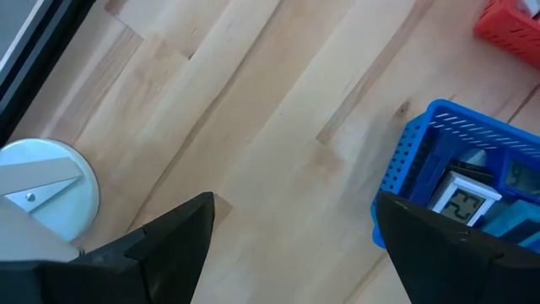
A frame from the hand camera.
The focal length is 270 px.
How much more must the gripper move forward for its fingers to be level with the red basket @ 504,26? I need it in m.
0.129 m
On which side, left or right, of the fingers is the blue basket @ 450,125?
right
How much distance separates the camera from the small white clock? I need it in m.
0.210 m
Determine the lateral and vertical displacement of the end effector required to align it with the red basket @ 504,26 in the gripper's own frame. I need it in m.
right by 0.165 m, then up by 0.077 m
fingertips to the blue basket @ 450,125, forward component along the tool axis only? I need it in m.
0.116 m
